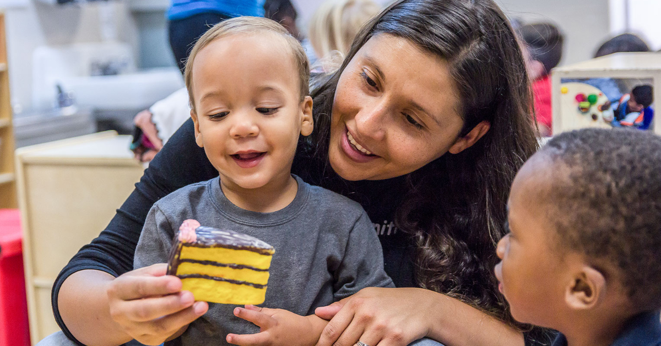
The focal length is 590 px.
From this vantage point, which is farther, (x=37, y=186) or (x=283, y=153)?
(x=37, y=186)

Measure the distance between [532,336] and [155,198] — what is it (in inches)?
35.3

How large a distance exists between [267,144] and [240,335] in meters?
0.36

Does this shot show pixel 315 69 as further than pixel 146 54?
No

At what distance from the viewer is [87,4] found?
5.24m

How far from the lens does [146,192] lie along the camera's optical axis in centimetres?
132

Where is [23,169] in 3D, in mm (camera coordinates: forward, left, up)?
(2416, 1264, 15)

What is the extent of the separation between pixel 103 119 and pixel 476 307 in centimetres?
387

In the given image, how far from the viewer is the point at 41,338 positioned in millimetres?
2398

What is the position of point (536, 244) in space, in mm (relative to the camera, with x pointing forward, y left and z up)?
(900, -315, -110)

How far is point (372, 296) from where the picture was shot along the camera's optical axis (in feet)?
3.76

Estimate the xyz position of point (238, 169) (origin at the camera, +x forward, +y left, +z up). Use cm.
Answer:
(111, 17, 1)

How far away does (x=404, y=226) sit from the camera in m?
1.41

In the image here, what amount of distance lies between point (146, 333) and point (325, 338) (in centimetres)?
33

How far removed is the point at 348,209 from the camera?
1238mm

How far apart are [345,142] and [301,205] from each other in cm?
20

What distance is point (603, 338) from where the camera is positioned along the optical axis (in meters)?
0.92

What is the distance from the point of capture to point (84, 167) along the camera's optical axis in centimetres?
236

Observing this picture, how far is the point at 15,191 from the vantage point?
13.7 feet

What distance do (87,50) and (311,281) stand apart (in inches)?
178

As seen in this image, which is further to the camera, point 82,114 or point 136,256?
point 82,114

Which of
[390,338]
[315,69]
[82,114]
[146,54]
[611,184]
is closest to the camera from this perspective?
[611,184]

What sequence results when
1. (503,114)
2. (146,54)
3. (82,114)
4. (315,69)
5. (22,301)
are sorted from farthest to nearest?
(146,54) → (82,114) → (22,301) → (315,69) → (503,114)
